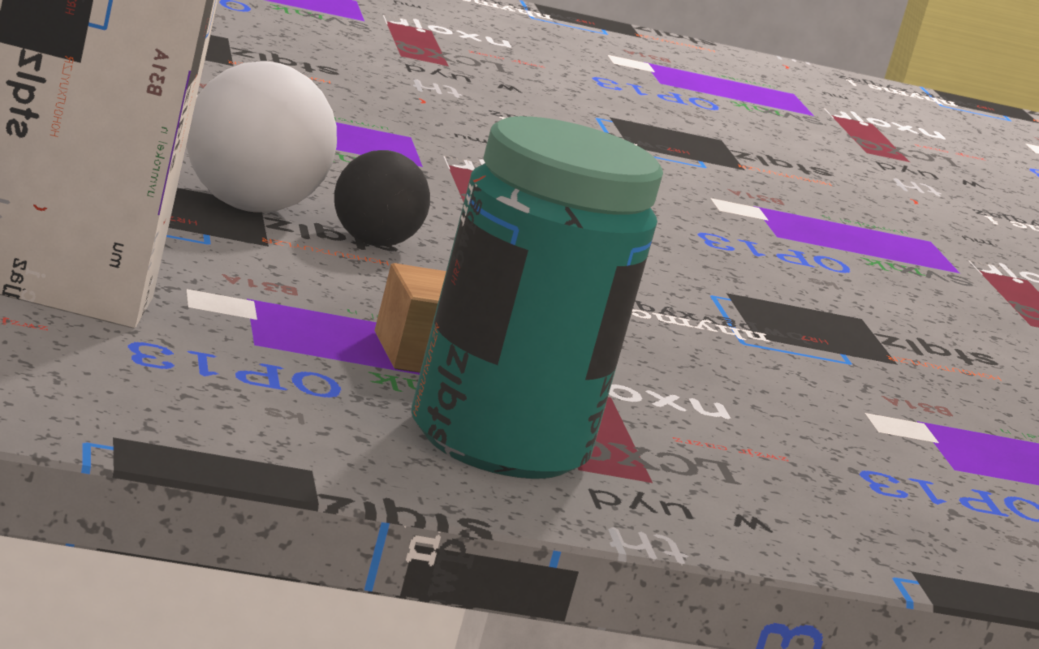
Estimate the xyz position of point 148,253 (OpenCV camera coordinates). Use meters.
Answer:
(-0.139, -0.027, 0.951)

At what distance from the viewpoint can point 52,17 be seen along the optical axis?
924 mm

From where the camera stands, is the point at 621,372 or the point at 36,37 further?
the point at 621,372

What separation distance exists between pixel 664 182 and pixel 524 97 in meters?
0.14

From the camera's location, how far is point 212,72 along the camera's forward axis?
134.0 centimetres

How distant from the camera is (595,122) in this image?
4.750ft

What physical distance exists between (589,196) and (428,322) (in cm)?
12.9

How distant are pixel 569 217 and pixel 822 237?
1.570ft

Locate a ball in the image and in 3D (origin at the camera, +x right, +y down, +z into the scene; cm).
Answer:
(381, 198), at (-6.0, -5.5, 110.6)

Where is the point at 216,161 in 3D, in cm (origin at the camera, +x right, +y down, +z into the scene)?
(-13.1, -7.1, 110.1)

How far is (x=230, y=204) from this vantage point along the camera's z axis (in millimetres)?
1120

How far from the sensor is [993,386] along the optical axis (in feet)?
3.83

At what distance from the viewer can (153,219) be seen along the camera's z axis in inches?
37.26

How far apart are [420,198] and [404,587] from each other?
28.8cm

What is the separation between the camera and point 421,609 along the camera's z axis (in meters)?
2.51

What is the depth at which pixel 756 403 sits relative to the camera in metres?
1.06

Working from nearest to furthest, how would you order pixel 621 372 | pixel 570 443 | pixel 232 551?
pixel 232 551 < pixel 570 443 < pixel 621 372

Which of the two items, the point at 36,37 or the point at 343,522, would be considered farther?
the point at 36,37
